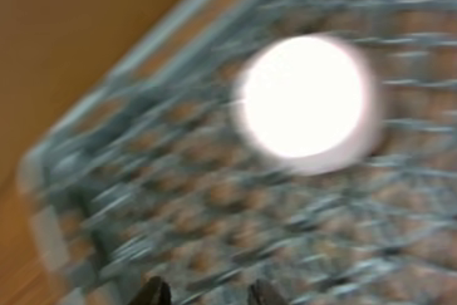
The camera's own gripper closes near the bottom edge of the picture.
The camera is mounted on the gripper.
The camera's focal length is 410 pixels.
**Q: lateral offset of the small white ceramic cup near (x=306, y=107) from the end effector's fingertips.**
The lateral offset of the small white ceramic cup near (x=306, y=107) from the gripper fingertips is 7.5 cm right.

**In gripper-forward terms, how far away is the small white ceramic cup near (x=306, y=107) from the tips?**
In the pointing direction, the distance still to close between the jaws and the small white ceramic cup near (x=306, y=107) is 22.6 cm.

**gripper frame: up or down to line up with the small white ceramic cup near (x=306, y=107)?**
For pointing at the small white ceramic cup near (x=306, y=107), the required vertical shift in the gripper's frame is down.

